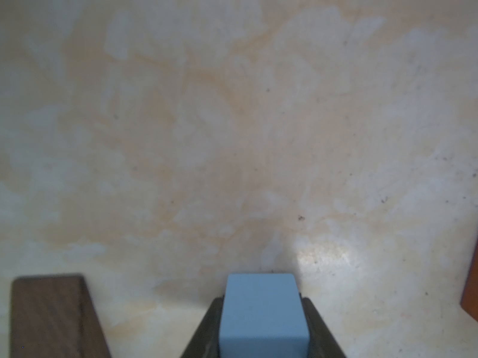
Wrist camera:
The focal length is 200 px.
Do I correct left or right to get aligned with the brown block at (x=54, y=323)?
Left.

